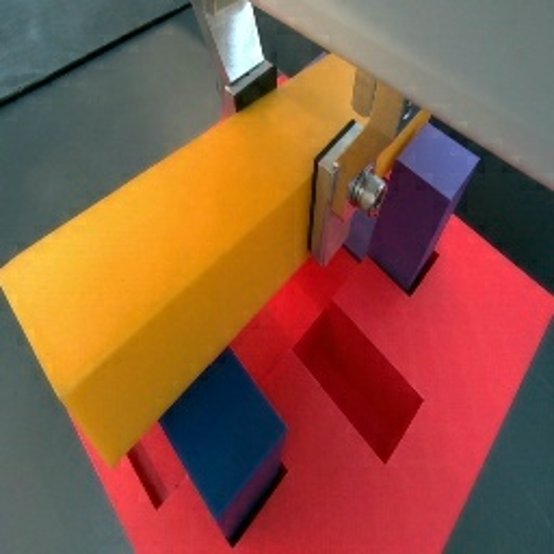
**The spot at pixel <210, 165> closer than 8 centimeters to the lens? (Y/N)**
N.

**Is the spot at pixel <552, 386> at less than 40 centimeters from the camera? (Y/N)**
Y.

**The spot at pixel <124, 507> — depth?**
14.6 centimeters.

**Which is more close to camera, the spot at pixel <53, 128> or the spot at pixel <31, 358>?**
The spot at pixel <31, 358>.

**What distance is there between the spot at pixel <552, 386> and the spot at pixel <210, 165>?**
26.2 centimeters.

